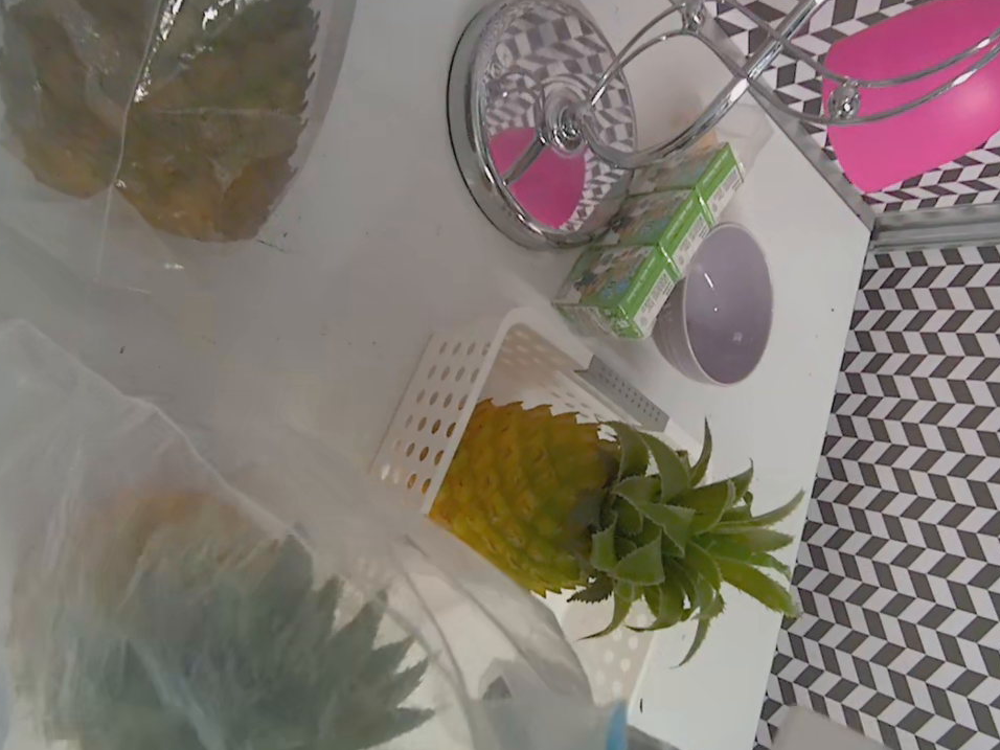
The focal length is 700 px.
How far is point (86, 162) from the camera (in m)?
0.292
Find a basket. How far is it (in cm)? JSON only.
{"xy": [523, 356], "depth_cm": 41.3}
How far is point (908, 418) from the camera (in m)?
0.772
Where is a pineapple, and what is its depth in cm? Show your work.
Position in the image: (599, 517)
Opposite edges: (448, 470), (788, 568)
Size in pixels = sqrt((788 - 448)^2 + (568 - 470)^2) = 354 px
Actual size: about 17.8 cm
Distance = focal length * actual size / size in pixels = 700 * 17.8 / 354 = 35.2 cm
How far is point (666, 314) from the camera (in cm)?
51.2
